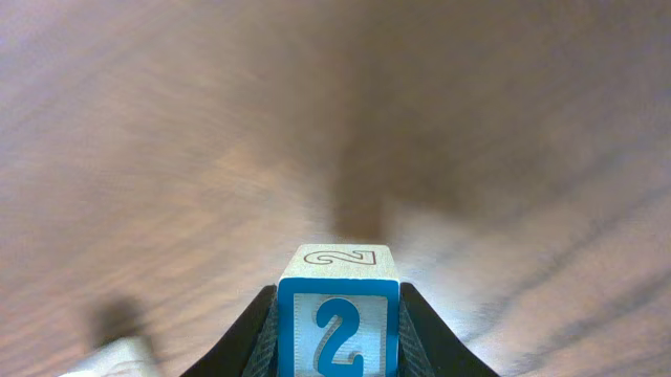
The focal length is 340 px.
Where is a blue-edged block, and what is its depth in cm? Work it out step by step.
Pixel: (343, 273)
Edge pixels: (279, 311), (397, 311)
Apparent size = 397 - 279 = 118 px
True size: about 2.8 cm
Distance from the camera = focal length * true size / apparent size = 340 * 2.8 / 118 = 8.1 cm
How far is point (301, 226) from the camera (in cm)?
14.1
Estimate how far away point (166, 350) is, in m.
0.162
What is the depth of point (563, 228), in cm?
12.0
